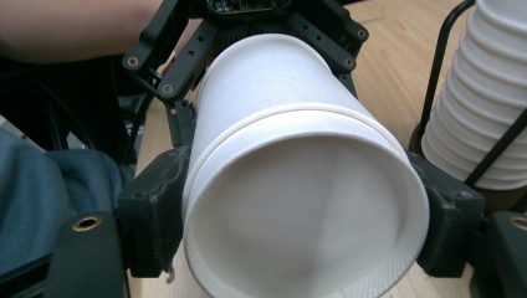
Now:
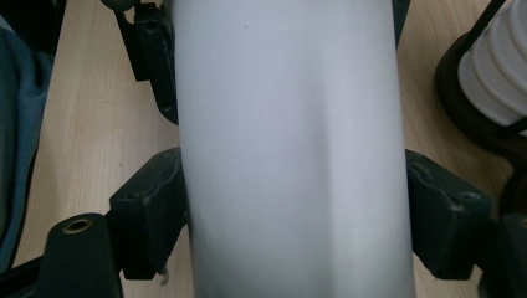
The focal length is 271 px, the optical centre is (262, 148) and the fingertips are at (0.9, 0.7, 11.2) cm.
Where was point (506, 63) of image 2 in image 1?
[451, 130]
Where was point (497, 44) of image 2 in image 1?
[442, 118]
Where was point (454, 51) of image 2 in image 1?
[417, 131]
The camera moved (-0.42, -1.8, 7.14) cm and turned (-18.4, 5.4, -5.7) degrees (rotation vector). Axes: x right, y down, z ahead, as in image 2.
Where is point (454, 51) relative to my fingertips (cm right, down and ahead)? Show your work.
Match in image 1: (417, 131)
Lens distortion: small
With the camera's turn undone = (417, 131) rotated by (18.4, -5.4, 5.7) degrees = (399, 57)
Parallax in x = 399 - 454 = -55 px
Pixels from centre = 399 - 262 = 137 px
Depth = (focal length * move right - pixels from centre * move ahead) / parallax = (271 * (-0.42) - 137 * 7.14) / (-55) = (-113.82 - 978.18) / (-55) = -1092 / (-55) = 19.9 cm
Right of the camera = (x - centre x) * depth / focal length = (454 - 262) * 19.9 / 271 = 14.1 cm
Down from the camera = (y - centre y) * depth / focal length = (51 - 148) * 19.9 / 271 = -7.1 cm
From the fingertips = (right, down, depth) - fingertips = (14.1, -7.1, 19.9) - (0.9, 0.7, 11.2) = (13.2, -7.8, 8.7) cm
Between the fingers? no
